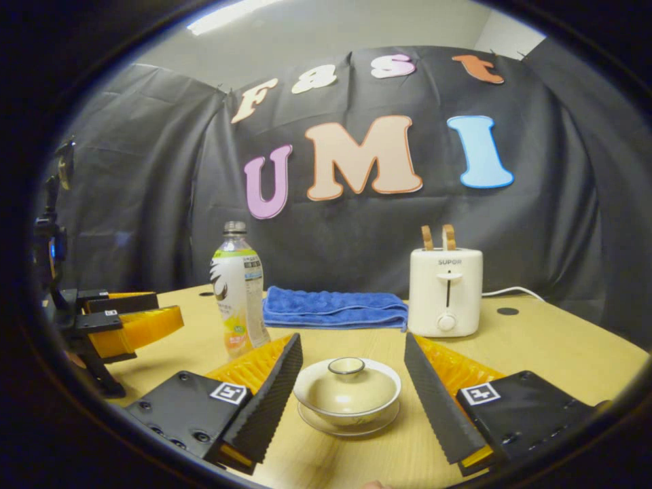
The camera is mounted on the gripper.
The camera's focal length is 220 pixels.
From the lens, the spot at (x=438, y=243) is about 59.6 centimetres away.
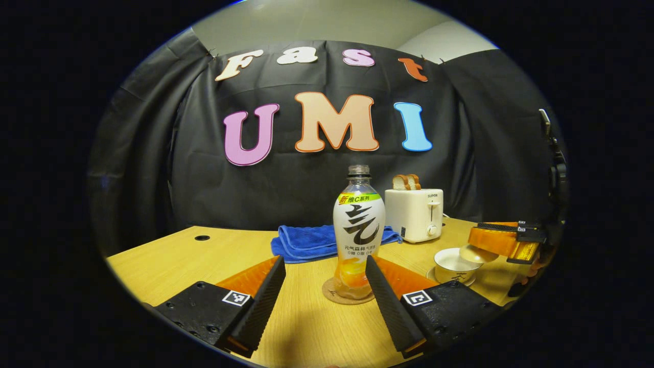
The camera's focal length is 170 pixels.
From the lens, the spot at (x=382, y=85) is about 69.4 centimetres away.
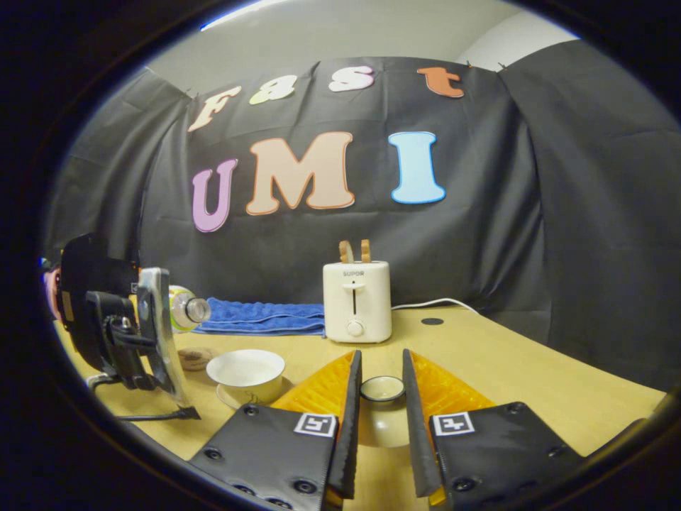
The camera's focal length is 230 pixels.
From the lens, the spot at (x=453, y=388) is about 7.6 centimetres away.
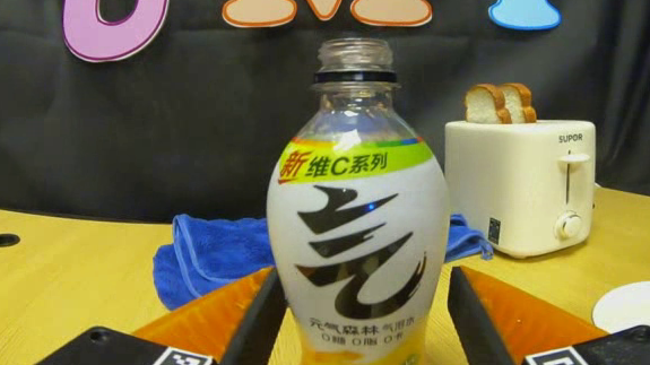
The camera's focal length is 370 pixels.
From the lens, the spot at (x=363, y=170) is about 9.8 centimetres away.
